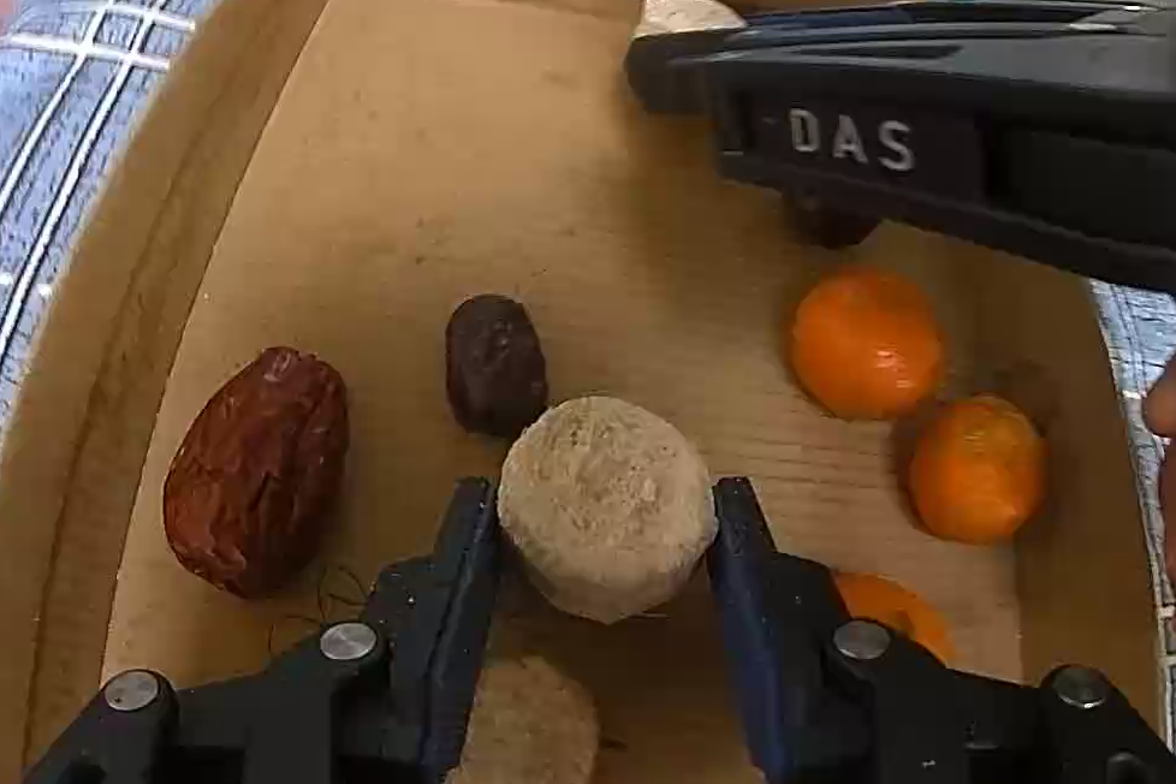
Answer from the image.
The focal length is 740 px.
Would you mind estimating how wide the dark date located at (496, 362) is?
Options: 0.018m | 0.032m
0.018m
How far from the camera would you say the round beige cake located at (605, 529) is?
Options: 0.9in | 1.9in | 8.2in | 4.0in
4.0in
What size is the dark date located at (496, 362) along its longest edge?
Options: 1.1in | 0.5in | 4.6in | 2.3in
1.1in
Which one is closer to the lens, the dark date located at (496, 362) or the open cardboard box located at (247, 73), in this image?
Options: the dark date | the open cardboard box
the dark date
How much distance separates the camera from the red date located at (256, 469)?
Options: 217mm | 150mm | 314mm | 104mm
104mm
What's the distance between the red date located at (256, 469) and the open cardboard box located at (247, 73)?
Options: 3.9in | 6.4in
3.9in
